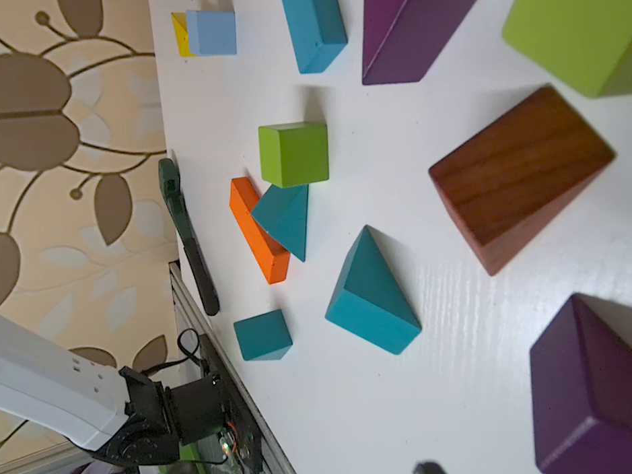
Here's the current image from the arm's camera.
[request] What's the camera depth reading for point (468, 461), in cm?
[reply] Maybe 19.7 centimeters.
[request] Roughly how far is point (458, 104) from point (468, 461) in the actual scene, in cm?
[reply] I get 13.9 centimeters.
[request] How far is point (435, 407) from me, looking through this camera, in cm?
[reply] Approximately 20.9 centimeters.
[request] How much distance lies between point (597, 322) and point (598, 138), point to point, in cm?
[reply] The distance is about 4.8 centimeters.
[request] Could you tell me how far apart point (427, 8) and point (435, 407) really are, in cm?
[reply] I get 15.5 centimeters.
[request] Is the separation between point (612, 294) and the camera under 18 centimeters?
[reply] Yes
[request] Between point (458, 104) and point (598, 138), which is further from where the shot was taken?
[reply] It would be point (458, 104).
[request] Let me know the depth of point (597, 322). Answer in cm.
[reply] Estimated at 13.1 centimeters.
